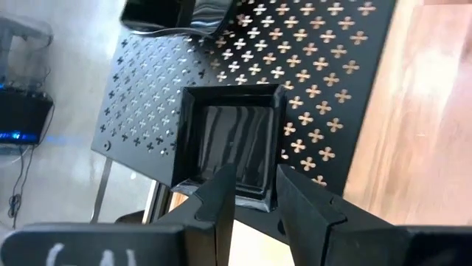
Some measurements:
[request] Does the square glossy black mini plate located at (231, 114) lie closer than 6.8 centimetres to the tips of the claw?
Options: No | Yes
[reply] Yes
